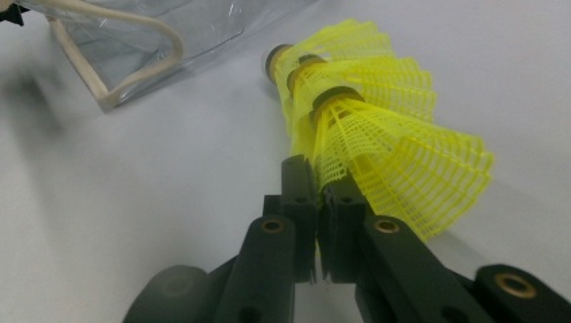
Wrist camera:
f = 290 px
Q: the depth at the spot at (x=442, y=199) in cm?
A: 11 cm
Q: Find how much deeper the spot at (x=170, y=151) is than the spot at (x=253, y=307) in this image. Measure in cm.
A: 13 cm
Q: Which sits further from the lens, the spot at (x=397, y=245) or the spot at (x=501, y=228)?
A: The spot at (x=501, y=228)
